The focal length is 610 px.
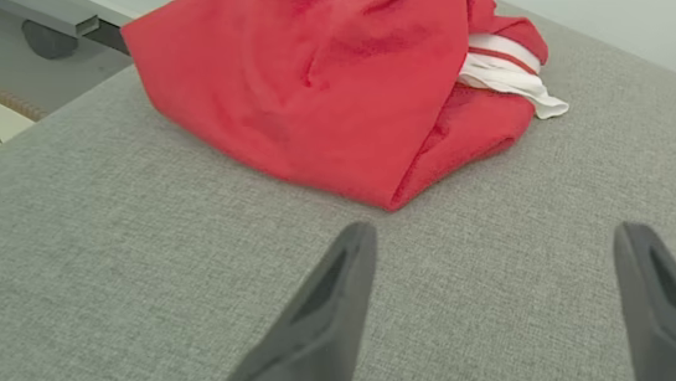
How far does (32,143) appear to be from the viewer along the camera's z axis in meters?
0.30

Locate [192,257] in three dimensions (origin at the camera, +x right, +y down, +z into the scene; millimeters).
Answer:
(-52, 25, 243)

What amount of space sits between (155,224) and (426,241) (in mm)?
104

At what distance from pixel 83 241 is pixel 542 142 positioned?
0.21m

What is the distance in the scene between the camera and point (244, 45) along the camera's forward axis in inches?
11.06

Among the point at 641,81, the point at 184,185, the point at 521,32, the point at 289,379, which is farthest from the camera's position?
the point at 641,81

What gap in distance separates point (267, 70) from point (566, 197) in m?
0.15

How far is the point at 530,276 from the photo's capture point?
24.1 centimetres

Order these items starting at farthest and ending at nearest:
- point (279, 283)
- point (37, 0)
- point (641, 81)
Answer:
1. point (37, 0)
2. point (641, 81)
3. point (279, 283)

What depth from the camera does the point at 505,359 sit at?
0.22m

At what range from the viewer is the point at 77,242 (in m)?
0.25

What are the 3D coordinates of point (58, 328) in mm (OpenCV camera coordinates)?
(-90, 45, 226)

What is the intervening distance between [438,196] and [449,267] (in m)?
0.04

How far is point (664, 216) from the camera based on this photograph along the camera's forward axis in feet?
0.89

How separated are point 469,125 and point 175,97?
0.423 ft

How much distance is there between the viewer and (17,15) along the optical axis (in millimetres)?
876

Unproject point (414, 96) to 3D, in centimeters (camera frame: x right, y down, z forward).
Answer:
(3.4, -4.2, 27.0)

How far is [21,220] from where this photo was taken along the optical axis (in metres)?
0.26

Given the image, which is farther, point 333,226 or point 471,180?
point 471,180

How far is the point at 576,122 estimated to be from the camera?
0.32 m

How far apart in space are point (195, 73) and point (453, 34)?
0.384 ft

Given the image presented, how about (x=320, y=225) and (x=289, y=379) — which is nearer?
(x=289, y=379)

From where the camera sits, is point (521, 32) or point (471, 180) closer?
point (471, 180)
